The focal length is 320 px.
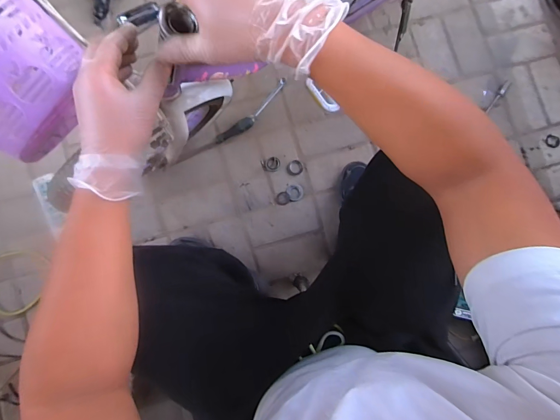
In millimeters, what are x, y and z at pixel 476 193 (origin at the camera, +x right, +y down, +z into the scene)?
(171, -15, 276)

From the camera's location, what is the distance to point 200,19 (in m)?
0.266

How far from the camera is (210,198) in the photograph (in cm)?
85.2

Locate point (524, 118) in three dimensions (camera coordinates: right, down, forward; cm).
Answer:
(67.2, -25.0, 87.2)

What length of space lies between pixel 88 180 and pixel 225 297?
0.262 metres

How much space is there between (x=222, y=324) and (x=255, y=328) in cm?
5.0

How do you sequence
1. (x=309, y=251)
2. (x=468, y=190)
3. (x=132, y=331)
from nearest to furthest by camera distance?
(x=468, y=190) < (x=132, y=331) < (x=309, y=251)

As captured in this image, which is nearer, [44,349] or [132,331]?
[44,349]

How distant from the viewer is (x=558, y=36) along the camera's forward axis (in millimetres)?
865

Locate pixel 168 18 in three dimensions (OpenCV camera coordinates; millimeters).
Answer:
(-110, -187, 315)

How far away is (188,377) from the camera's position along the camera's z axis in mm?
456

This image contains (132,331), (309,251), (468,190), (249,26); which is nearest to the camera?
(249,26)

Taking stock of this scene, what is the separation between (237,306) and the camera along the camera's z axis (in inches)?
18.90

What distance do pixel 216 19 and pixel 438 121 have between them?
21.1 centimetres

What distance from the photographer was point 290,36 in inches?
9.55

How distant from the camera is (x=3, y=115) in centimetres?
31.6

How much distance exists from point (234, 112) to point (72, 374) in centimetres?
71.2

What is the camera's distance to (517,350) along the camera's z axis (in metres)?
0.223

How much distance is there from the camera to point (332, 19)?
246 mm

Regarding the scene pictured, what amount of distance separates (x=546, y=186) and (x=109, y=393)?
3.500 feet

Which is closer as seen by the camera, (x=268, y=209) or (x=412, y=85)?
(x=412, y=85)

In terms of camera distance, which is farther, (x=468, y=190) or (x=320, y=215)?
(x=320, y=215)

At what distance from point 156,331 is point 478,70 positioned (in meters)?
1.009
